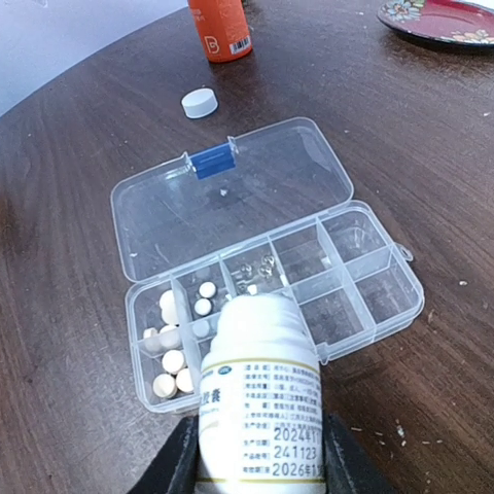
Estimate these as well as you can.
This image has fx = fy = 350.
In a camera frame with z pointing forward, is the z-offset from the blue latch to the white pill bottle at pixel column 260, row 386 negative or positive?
negative
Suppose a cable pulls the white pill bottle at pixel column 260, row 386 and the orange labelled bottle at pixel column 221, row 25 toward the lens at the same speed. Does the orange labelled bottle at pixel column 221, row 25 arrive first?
no
